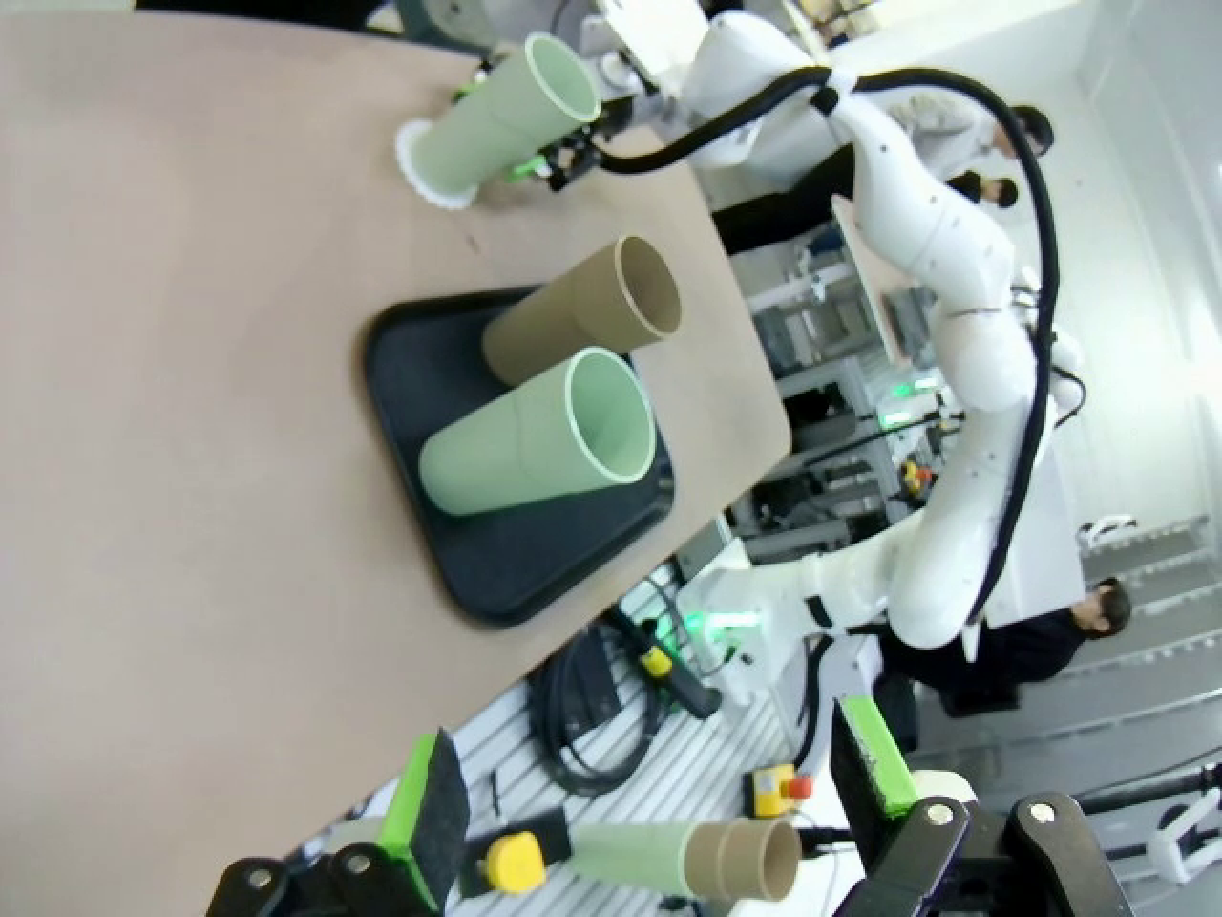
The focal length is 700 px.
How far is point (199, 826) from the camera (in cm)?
30.4
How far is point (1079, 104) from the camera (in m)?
3.07
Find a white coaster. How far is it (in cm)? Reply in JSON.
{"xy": [405, 138], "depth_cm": 56.4}
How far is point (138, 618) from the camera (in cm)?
31.4
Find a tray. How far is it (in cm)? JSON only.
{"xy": [506, 562], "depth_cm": 54.8}
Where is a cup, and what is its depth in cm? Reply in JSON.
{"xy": [617, 304], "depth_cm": 49.7}
